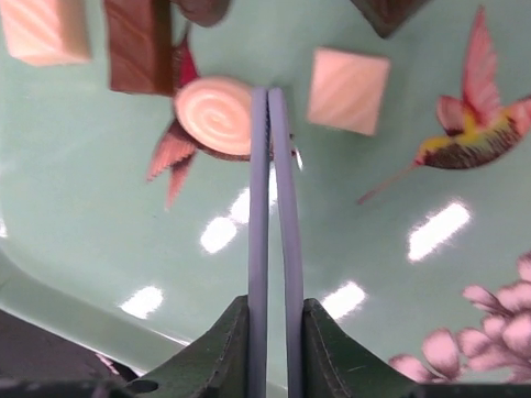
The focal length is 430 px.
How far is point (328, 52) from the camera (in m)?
0.139
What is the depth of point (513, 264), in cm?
16.5
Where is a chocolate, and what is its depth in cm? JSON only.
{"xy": [137, 13], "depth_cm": 14.4}
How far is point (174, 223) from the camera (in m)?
0.185
